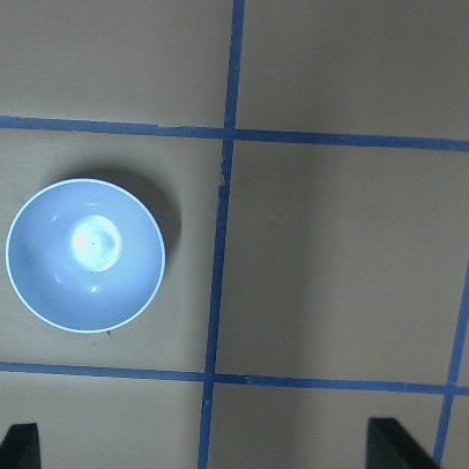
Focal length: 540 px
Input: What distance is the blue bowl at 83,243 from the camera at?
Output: 49.1 cm
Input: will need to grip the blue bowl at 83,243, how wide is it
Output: 13.4 cm
